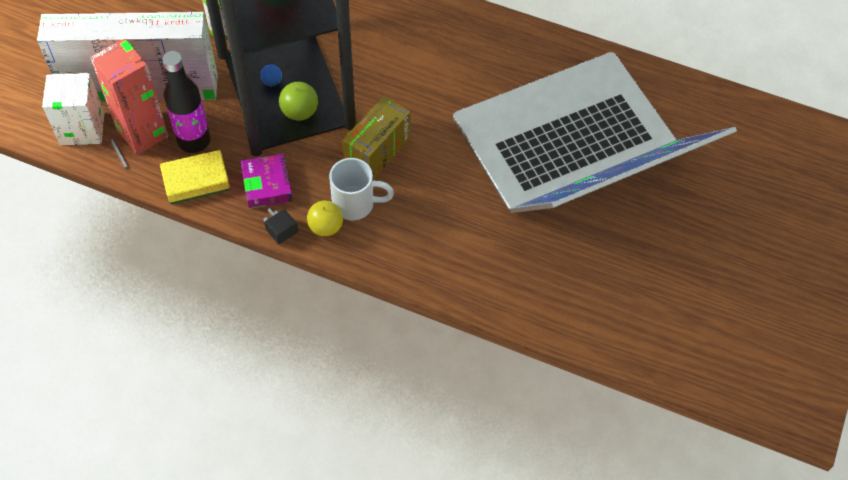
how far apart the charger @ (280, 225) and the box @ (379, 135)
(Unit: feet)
About 0.8 ft.
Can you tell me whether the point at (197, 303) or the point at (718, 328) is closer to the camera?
The point at (718, 328).
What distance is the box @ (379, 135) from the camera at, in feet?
About 6.6 ft.
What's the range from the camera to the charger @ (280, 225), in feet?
About 6.5 ft.
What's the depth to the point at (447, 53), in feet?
About 7.3 ft.
